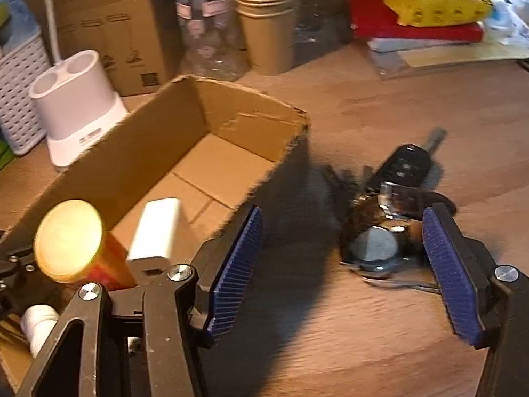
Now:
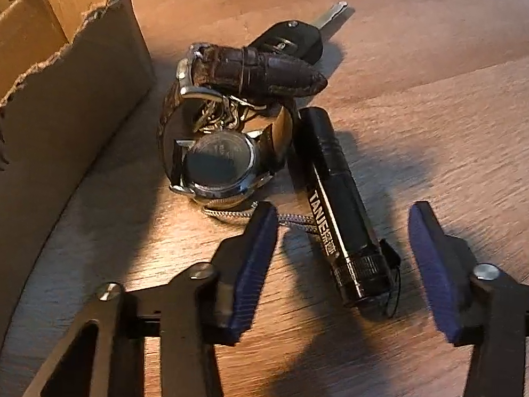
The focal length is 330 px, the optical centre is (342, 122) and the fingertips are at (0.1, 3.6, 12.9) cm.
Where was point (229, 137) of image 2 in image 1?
[379, 232]
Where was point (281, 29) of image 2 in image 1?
[403, 151]
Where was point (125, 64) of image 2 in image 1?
[299, 173]
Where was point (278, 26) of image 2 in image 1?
[400, 149]
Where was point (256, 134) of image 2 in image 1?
[398, 230]
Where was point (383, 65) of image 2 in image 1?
[469, 181]
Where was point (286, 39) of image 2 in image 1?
[408, 161]
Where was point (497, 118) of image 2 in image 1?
out of view
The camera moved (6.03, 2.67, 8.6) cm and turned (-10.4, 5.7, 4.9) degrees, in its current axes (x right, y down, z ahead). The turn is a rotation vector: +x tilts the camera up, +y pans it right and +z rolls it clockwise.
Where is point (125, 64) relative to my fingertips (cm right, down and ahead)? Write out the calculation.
In image 1: (299, 173)
Lens distortion: too large to triangulate
Estimated depth: about 14.3 cm
Right of the camera: about -11.3 cm
Down from the camera: about -3.0 cm
Offset = (right, down, depth) - fingertips = (-11.3, -3.0, 14.3) - (0.1, 3.6, 12.9) = (-11.4, -6.6, 1.4) cm
Would closing now pinch that exact spot? no
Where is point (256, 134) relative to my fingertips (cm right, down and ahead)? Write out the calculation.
In image 1: (398, 230)
Lens distortion: small
Without the rotation = (398, 230) rotated by (10.4, -5.7, -4.9) degrees = (369, 162)
Disparity in x = 369 - 256 = 113 px
Pixels from centre = 369 - 342 = 27 px
Depth = (focal length * move right - pixels from centre * move ahead) / disparity = (330 * 6.03 - 27 * 8.6) / 113 = (1989.9 - 232.2) / 113 = 1757.7 / 113 = 15.6 cm
Right of the camera = (x - centre x) * depth / focal length = (256 - 342) * 15.6 / 330 = -4.1 cm
Down from the camera = (y - centre y) * depth / focal length = (134 - 122) * 15.6 / 330 = 0.6 cm
Offset = (right, down, depth) - fingertips = (-4.1, 0.6, 15.6) - (0.1, 3.6, 12.9) = (-4.2, -3.0, 2.7) cm
Would closing now pinch that exact spot? no
